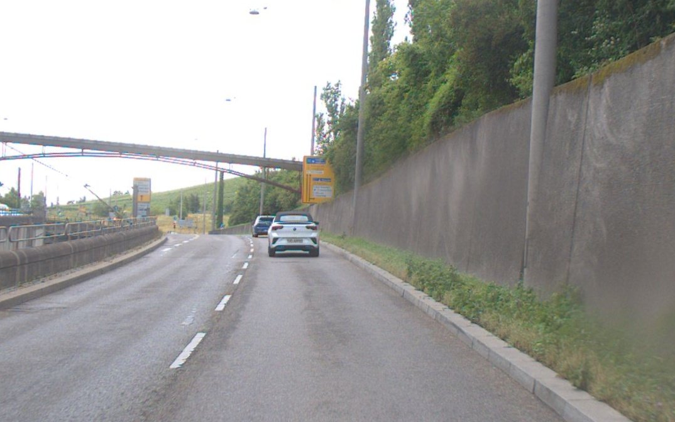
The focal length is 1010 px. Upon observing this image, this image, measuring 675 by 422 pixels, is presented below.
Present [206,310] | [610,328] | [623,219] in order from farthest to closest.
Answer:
[206,310], [623,219], [610,328]

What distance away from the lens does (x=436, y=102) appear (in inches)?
1392

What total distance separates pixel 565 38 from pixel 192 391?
12587 mm

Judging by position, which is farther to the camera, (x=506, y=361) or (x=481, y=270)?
(x=481, y=270)

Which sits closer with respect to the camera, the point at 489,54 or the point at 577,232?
the point at 577,232

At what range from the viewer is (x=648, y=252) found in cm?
1059

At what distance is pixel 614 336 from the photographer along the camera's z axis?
30.7 feet

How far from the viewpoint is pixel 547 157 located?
15.6m

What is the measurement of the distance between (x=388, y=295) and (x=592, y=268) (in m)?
7.23

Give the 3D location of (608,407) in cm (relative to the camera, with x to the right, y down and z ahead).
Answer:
(202, 139, 752)

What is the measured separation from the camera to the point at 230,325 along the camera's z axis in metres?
14.2

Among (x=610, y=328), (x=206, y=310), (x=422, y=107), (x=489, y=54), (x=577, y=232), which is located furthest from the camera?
(x=422, y=107)

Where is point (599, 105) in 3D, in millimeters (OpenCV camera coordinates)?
(3396, -1307, 13087)

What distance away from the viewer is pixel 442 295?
53.9 ft

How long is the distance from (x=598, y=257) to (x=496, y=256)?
6.05 m

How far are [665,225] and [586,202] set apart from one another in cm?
309

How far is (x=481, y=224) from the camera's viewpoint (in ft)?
66.2

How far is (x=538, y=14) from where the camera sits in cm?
1954

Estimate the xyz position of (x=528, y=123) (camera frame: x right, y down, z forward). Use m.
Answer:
(3.26, -1.42, 17.23)

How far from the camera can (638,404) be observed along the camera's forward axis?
7.03m

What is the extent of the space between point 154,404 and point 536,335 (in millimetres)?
4134

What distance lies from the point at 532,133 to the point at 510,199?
1458 millimetres

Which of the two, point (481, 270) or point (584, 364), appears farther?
point (481, 270)
